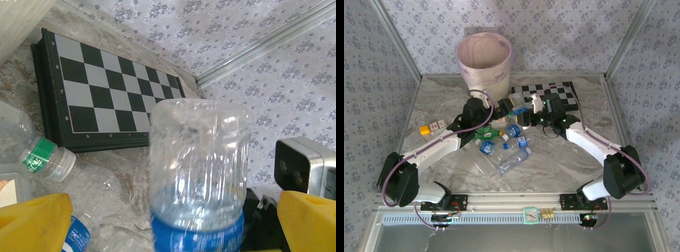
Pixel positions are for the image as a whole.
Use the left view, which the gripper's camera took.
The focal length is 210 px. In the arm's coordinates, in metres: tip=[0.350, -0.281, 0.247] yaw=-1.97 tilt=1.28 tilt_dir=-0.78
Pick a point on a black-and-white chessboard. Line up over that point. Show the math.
Black-and-white chessboard: at (105, 94)
Going straight down, the gripper lands at: (1, 246)
Gap right in the picture ≈ 0.040 m
Gap up in the picture ≈ 0.220 m
Picture right, in the arm's axes = (cos(yaw), sin(yaw)) = (cos(-1.97), sin(-1.97)) = (-0.389, -0.921)
Picture up, in the arm's axes = (-sin(yaw), cos(yaw)) = (0.921, -0.389)
Move = gap right · picture right + gap up · picture up = 0.040 · (-0.389, -0.921) + 0.220 · (0.921, -0.389) = (0.187, -0.122) m
Target = tip + move = (0.350, -0.281) + (0.187, -0.122) = (0.537, -0.403) m
Distance to move = √(0.187² + (-0.122)²) = 0.223 m
Lined up to begin with (within 0.02 m)? 0.223 ≥ 0.02, so no
